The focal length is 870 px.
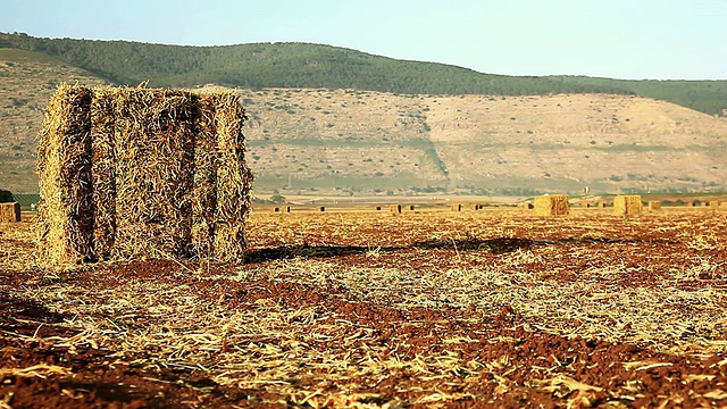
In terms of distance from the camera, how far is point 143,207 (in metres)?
14.6

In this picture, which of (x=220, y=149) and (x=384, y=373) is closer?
(x=384, y=373)

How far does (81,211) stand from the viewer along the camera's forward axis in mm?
14492

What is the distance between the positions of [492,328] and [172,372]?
3.17 meters

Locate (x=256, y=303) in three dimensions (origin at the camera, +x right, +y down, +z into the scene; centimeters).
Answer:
(-126, 117, 1019)

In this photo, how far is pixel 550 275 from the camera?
12773mm

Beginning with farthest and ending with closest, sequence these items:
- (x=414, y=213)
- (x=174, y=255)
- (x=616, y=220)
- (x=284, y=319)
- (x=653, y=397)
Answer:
(x=414, y=213)
(x=616, y=220)
(x=174, y=255)
(x=284, y=319)
(x=653, y=397)

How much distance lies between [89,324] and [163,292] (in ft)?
8.78

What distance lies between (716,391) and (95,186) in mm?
11326

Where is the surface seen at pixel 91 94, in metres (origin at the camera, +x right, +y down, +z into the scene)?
(-4.64, -1.87, 14.77)

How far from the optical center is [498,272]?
13266mm

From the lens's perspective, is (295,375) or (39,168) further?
(39,168)

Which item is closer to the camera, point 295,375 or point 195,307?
point 295,375

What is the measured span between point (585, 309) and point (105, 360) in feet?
16.9

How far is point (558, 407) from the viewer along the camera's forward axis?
18.4 feet

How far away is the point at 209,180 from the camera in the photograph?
1493 centimetres

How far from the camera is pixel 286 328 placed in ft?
28.2

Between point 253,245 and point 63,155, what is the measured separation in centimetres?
551

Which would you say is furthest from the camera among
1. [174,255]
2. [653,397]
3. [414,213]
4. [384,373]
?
[414,213]

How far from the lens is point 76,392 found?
5.70 meters

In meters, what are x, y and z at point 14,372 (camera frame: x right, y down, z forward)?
(-2.48, 1.19, 6.14)

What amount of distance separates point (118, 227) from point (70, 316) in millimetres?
5385

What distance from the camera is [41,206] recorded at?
15.2m
